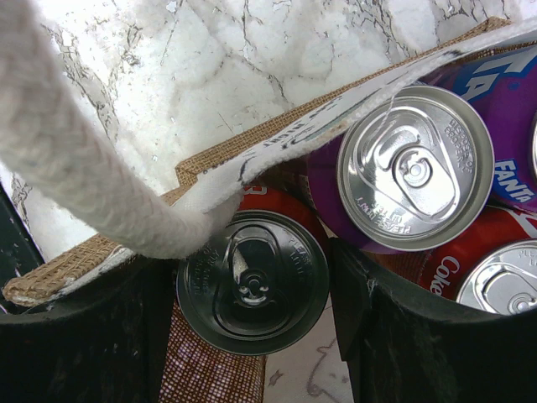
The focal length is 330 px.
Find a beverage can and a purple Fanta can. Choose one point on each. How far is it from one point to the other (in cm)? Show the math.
Beverage can: at (252, 290), depth ≈ 11.5 cm
Purple Fanta can: at (498, 83), depth ≈ 11.4 cm
Difference in the image plane ≈ 11.2 cm
Depth difference = 11.5 − 11.4 = 0.1 cm
Straight-line distance = √(difference in the image plane² + depth difference²) = √(11.2² + 0.1²) = 11.2 cm
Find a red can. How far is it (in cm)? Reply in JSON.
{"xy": [498, 227], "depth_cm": 12.5}
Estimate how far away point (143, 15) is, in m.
0.198
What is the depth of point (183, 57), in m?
0.205
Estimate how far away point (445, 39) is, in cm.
20.8
